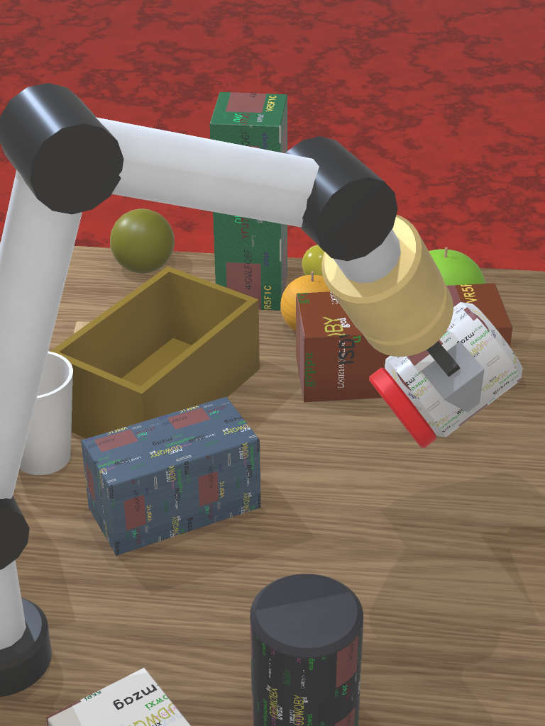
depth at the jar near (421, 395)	1.0 m
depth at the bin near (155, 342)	1.3 m
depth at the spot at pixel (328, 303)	1.2 m
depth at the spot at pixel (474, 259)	3.1 m
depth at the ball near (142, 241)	1.4 m
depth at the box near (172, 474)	1.1 m
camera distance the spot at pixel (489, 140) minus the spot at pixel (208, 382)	2.3 m
